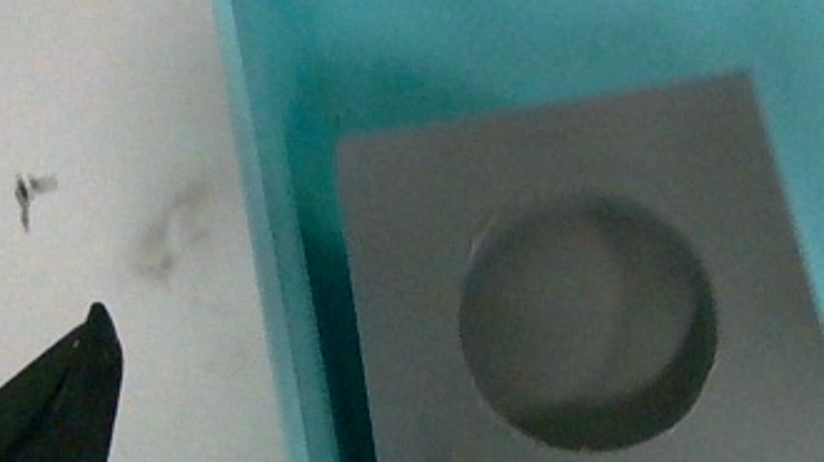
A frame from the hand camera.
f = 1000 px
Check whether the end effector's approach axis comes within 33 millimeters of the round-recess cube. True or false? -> false
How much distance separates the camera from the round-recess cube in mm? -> around 203 millimeters
